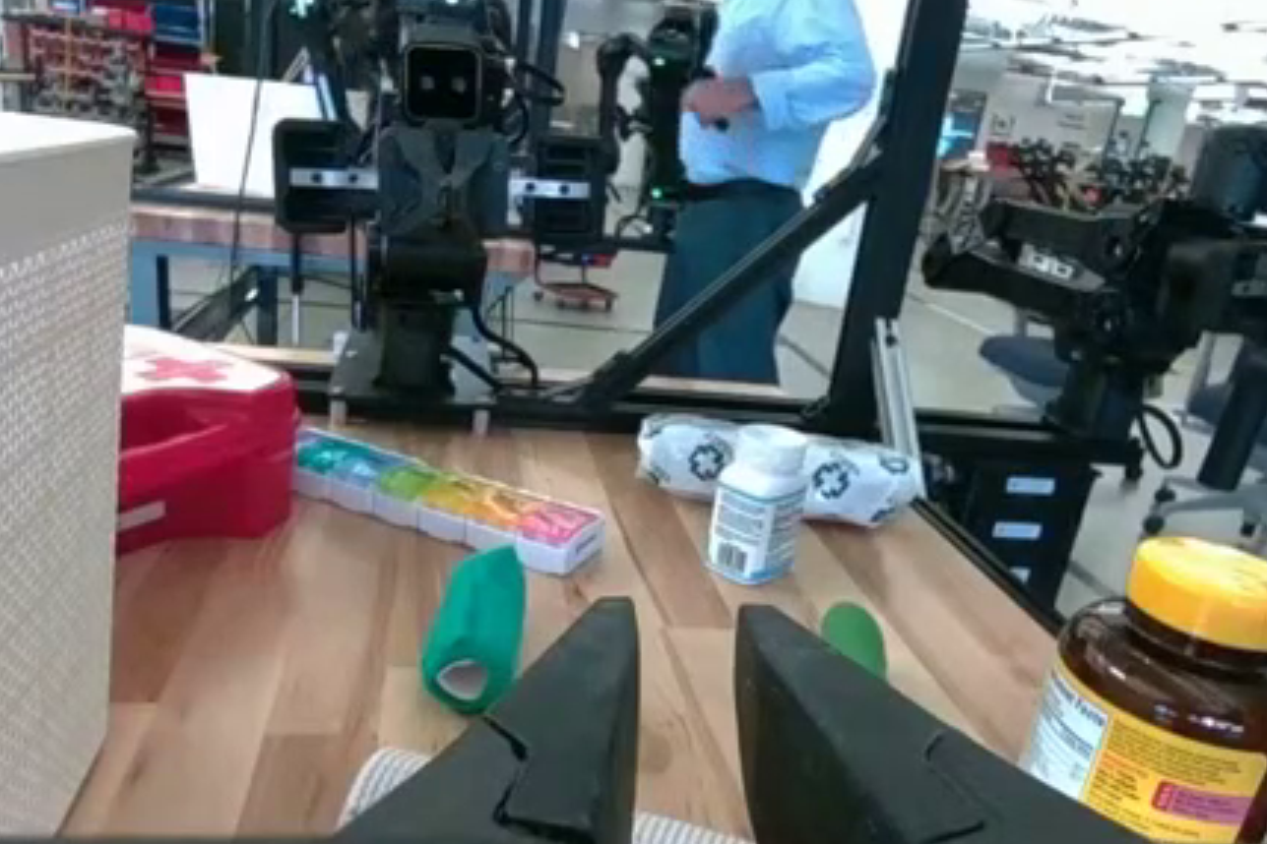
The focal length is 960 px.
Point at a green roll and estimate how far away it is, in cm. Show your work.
Pixel: (471, 656)
Opposite edges: (434, 622), (521, 635)
Span in pixels = √((521 − 434)² + (635 − 622)²) = 88 px
Real span ≈ 4.0 cm
Distance = focal length × real span ÷ span in pixels = 960 × 4.0 ÷ 88 = 43.6 cm
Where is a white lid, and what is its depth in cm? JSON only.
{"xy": [772, 450], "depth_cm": 55.1}
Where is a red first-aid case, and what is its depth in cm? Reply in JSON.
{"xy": [208, 405], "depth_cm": 51.4}
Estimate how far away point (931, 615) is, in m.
0.542
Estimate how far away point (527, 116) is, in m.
0.585
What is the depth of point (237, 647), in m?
0.429
